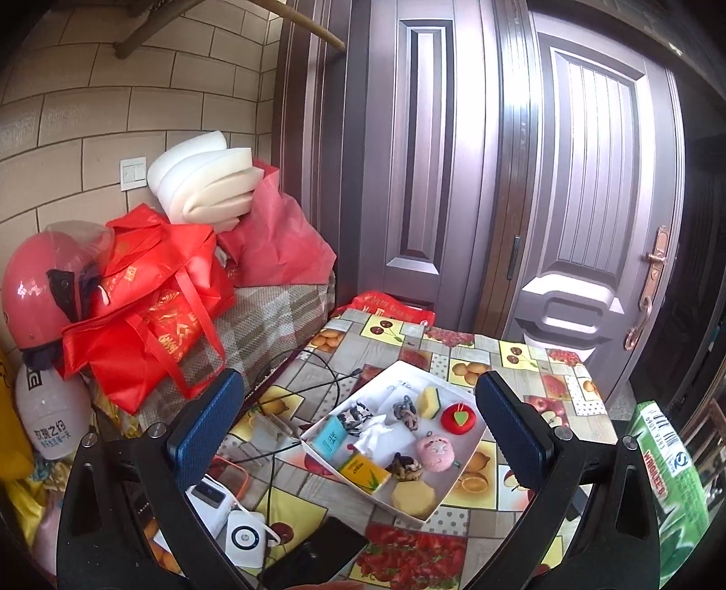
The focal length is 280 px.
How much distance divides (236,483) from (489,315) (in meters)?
0.874

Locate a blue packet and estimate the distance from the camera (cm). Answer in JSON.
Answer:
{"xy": [329, 436], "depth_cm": 42.9}

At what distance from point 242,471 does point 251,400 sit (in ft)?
0.609

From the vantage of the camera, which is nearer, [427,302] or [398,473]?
[398,473]

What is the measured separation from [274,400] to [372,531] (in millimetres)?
325

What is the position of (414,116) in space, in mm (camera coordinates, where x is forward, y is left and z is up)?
(839, -200, 646)

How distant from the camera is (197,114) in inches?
24.77

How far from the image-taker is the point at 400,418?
1.616 feet

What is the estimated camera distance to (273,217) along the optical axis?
0.637 m

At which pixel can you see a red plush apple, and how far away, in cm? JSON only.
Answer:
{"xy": [458, 418], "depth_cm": 45.9}

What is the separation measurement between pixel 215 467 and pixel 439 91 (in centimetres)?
121.5

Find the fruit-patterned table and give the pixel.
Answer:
(389, 354)

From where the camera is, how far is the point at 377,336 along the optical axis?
0.783 meters

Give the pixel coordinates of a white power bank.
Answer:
(245, 537)

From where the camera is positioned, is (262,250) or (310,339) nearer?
(262,250)

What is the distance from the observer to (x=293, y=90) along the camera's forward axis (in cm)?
74.3

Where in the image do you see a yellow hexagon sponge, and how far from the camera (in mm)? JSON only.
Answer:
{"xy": [413, 495], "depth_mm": 344}

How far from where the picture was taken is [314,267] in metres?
0.783

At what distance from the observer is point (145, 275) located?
1.267 feet

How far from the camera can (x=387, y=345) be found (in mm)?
751

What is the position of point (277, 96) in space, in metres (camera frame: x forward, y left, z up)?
(0.763, 0.286, 0.697)

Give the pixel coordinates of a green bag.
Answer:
(667, 481)

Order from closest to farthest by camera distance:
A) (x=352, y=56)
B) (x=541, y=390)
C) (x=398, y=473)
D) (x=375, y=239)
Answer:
(x=398, y=473) < (x=541, y=390) < (x=352, y=56) < (x=375, y=239)
